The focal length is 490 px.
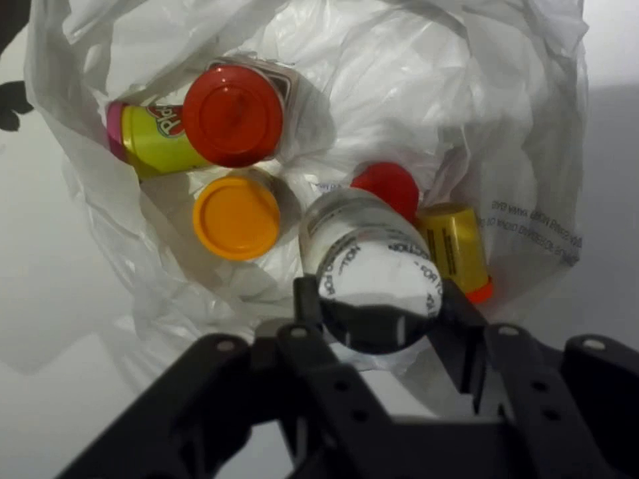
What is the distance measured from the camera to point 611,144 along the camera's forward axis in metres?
0.320

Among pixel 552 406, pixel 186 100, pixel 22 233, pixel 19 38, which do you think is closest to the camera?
pixel 552 406

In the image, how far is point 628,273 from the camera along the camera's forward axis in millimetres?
352

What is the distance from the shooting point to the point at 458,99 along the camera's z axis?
0.974ft

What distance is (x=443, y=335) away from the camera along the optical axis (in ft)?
0.508

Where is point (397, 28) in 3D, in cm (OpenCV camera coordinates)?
(4.5, -12.3, 29.0)

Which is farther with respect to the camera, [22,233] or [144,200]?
[22,233]

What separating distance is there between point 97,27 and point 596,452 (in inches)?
10.80

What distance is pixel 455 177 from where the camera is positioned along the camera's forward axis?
1.031ft

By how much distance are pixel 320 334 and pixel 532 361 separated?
0.162 feet

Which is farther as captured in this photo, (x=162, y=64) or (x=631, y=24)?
(x=631, y=24)

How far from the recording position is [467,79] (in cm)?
29.0

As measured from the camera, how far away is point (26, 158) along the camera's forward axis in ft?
1.058

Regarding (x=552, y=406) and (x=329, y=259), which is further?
(x=329, y=259)

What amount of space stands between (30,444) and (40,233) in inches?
8.34

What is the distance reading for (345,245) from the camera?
0.515 feet

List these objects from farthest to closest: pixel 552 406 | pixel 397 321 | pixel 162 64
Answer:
pixel 162 64, pixel 397 321, pixel 552 406

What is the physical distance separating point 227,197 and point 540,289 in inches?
7.40

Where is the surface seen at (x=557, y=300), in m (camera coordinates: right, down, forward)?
(0.169, 0.043, 0.360)

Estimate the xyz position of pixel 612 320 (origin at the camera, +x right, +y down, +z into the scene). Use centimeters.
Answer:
(20.9, 5.8, 36.5)

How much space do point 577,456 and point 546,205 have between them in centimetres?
23.1

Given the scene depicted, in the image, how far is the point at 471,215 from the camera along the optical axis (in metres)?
0.306

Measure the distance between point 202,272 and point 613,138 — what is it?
267 millimetres
